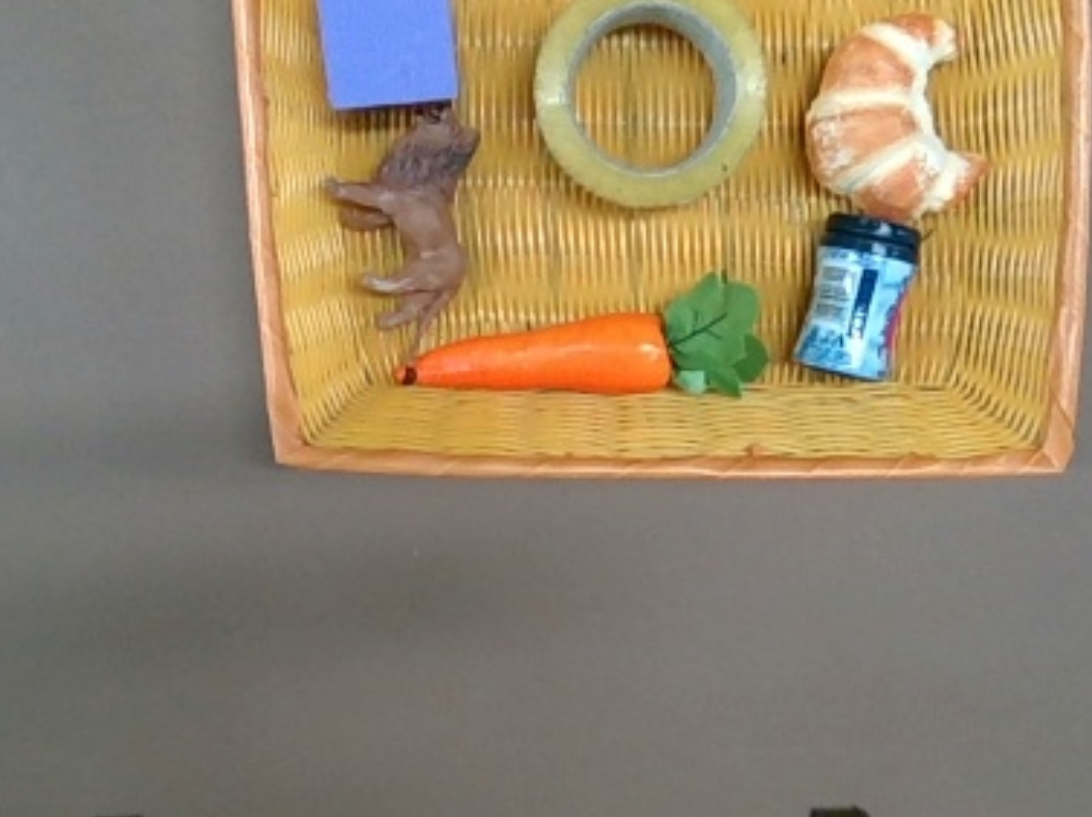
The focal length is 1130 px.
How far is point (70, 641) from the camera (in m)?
0.618
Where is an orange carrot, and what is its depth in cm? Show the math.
Position in the image: (598, 352)
Edges: (424, 353), (667, 353)
Apparent size = 667 - 424 = 243 px
True size ~ 12.7 cm
Depth = focal length * true size / apparent size = 1130 * 12.7 / 243 = 59.1 cm
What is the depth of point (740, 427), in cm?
56.8
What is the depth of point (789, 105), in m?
0.580
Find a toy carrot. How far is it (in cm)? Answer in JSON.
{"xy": [696, 346], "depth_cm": 56.8}
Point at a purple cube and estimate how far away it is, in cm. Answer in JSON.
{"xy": [386, 13], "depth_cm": 50.2}
